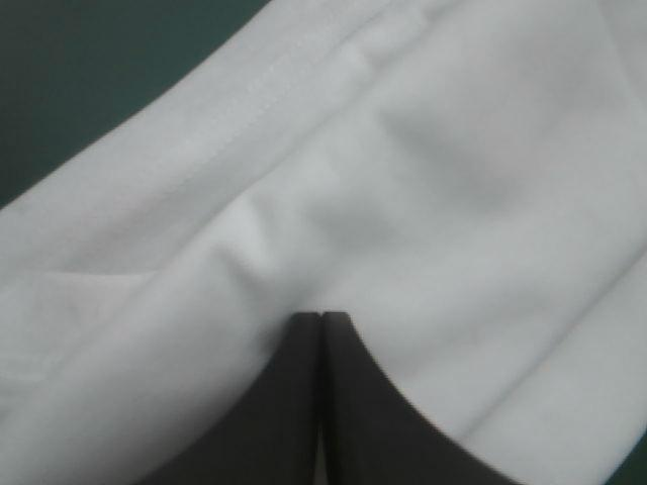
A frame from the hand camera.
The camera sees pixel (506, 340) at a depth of 135 mm.
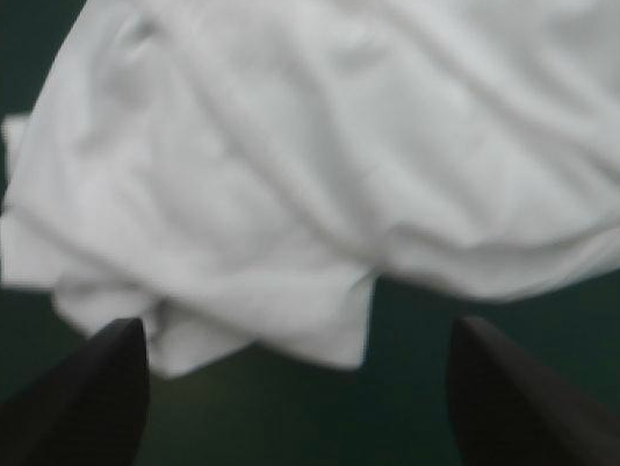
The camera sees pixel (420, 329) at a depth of 241 mm.
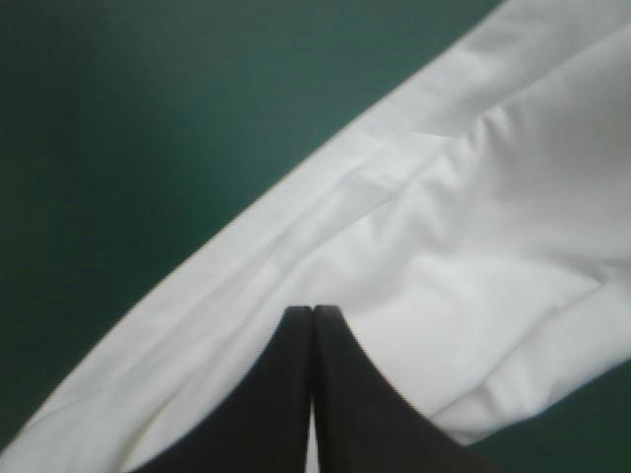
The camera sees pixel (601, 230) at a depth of 202 mm.
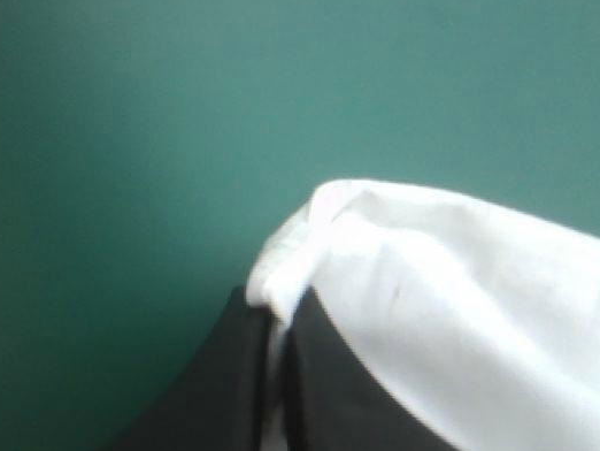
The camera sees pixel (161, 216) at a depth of 123 mm.
